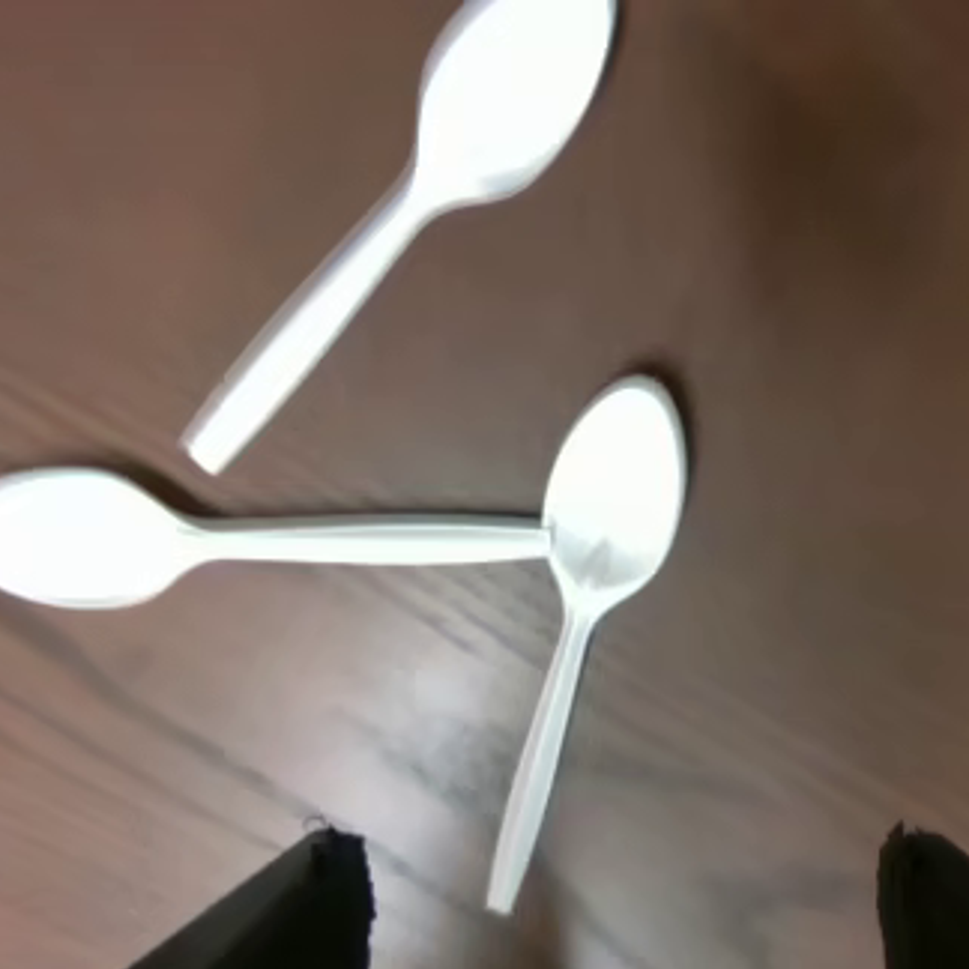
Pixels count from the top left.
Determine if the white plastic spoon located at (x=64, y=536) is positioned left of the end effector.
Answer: yes
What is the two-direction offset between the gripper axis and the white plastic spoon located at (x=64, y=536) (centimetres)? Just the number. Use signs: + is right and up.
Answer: -16.2, -5.2
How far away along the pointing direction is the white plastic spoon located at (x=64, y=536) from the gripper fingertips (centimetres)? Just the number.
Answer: 18.5
